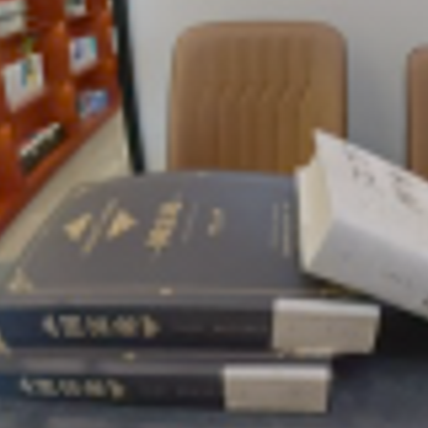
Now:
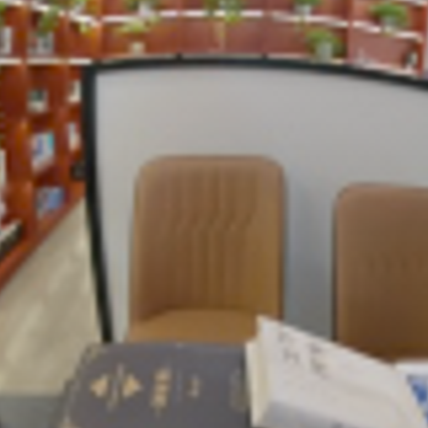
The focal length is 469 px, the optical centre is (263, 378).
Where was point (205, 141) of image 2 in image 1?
[253, 9]
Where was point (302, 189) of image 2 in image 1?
[365, 61]
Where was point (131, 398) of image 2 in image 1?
[118, 238]
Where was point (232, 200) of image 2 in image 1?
[285, 67]
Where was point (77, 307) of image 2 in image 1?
hidden
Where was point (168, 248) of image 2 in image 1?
[211, 120]
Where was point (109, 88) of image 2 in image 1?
out of view
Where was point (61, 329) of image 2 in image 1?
hidden
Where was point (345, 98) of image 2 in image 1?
out of view
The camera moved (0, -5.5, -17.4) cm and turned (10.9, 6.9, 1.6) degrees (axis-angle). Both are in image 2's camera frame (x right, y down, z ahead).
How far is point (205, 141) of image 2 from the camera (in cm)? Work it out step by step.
Match in image 1: (253, 9)
Lens distortion: too large to triangulate
Depth by eye ~ 119.9 cm
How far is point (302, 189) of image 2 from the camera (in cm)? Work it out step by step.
Match in image 1: (365, 61)
Lens distortion: too large to triangulate
Depth by eye ~ 130.1 cm
